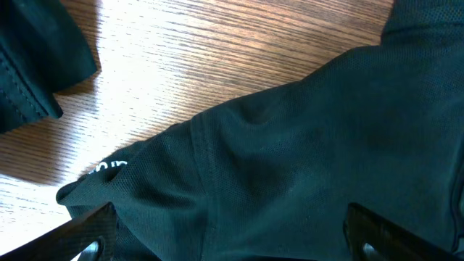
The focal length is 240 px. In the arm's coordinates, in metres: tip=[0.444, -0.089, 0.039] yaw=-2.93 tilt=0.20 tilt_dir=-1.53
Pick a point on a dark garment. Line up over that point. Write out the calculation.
Dark garment: at (234, 189)
Where the gripper would land: (228, 181)
Gap right in the picture ≈ 0.004 m
Gap up in the picture ≈ -0.005 m
Picture right, in the arm's axes = (cos(yaw), sin(yaw)) = (cos(-2.93), sin(-2.93)) = (-0.978, -0.210)
Picture up, in the arm's axes = (-sin(yaw), cos(yaw)) = (0.210, -0.978)
Move = gap right × picture right + gap up × picture up = 0.004 × (-0.978, -0.210) + (-0.005) × (0.210, -0.978) = (-0.005, 0.004) m
Target = tip + move = (0.444, -0.089) + (-0.005, 0.004) = (0.439, -0.085) m
Distance to move = √((-0.005)² + 0.004²) = 0.006 m
Lined up before moving (within 0.02 m)? 0.006 < 0.02, so yes
